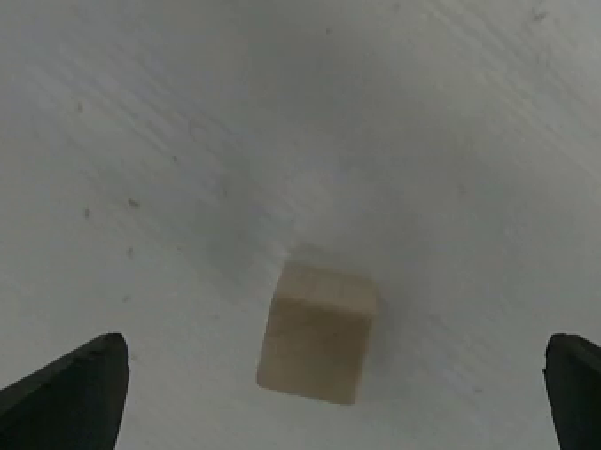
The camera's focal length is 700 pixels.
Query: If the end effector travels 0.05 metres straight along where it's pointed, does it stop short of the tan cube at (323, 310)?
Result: no
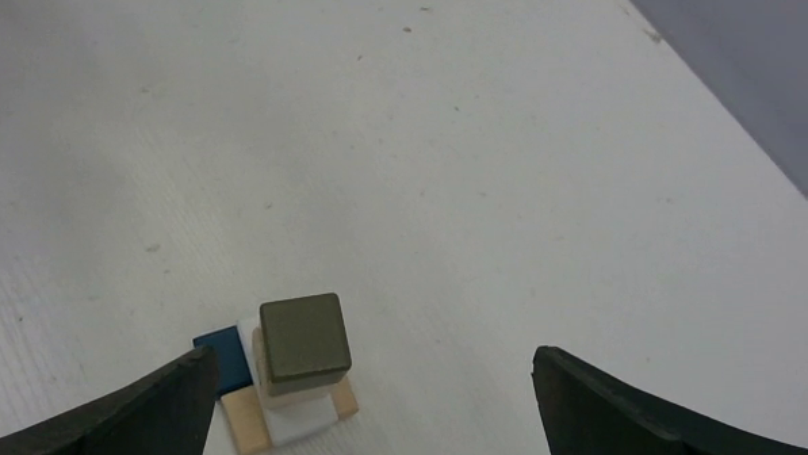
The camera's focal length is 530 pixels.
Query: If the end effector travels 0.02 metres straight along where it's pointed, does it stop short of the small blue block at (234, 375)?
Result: yes
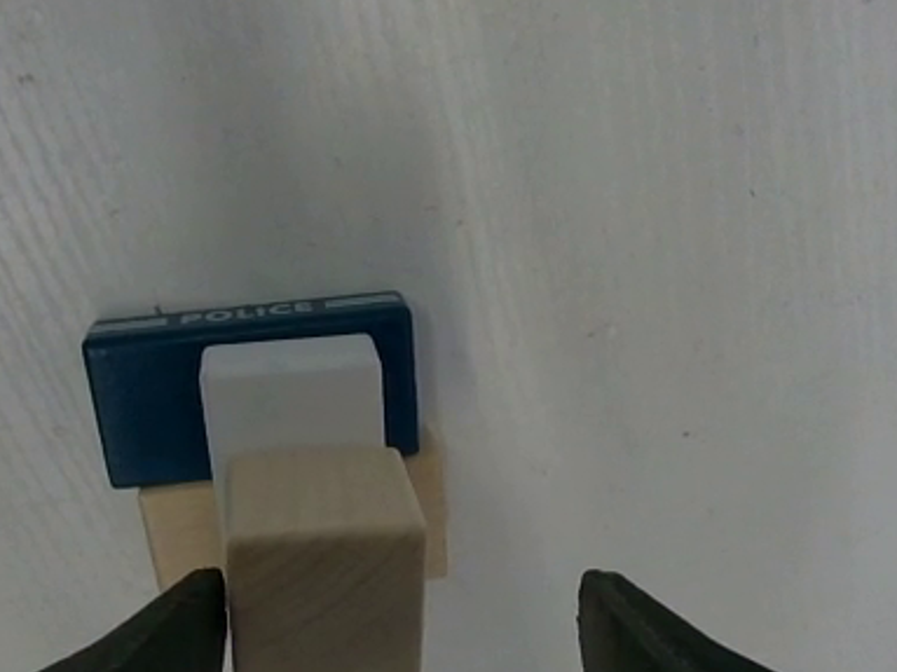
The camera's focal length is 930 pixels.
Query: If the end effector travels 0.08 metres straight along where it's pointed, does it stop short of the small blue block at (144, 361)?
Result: no
